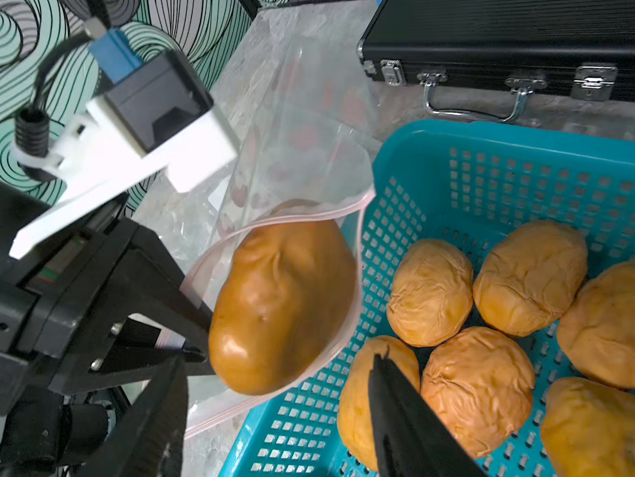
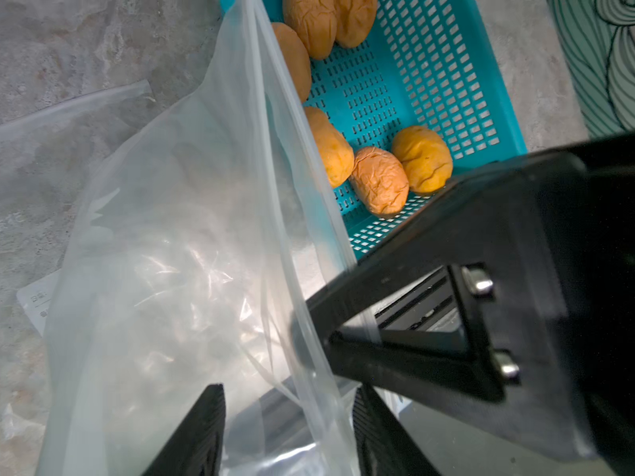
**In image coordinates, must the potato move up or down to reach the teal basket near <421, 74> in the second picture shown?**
up

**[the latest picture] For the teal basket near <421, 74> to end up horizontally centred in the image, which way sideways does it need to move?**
left

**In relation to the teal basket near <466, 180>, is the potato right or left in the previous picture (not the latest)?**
left

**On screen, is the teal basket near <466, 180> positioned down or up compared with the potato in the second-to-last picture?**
up

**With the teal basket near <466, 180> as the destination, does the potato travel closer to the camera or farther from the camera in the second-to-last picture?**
farther

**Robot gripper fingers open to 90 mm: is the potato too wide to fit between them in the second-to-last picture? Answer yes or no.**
no

